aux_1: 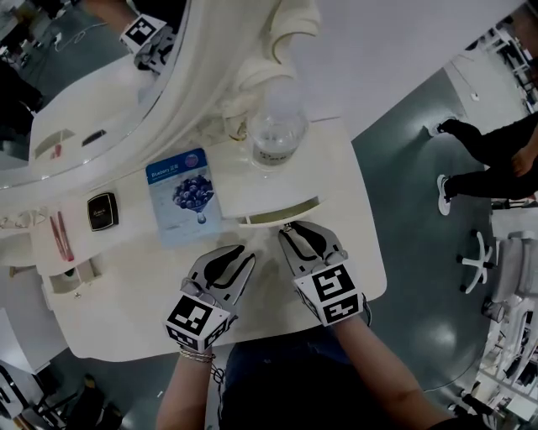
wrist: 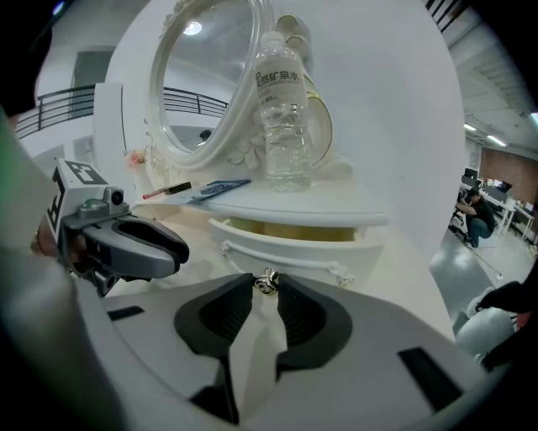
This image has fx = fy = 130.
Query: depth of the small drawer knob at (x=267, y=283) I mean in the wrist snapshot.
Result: 4.0 in.
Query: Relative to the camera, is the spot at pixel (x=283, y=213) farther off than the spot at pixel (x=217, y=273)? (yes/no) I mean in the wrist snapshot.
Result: No.
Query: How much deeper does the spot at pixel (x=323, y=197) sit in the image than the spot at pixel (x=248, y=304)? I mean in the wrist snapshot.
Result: 1.5 in.
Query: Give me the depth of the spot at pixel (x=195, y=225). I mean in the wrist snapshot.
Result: 12.3 in.
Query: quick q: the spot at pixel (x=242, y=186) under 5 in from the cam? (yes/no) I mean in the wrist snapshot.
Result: No.
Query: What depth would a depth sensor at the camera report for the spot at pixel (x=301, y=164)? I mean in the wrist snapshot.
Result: 5.8 in.
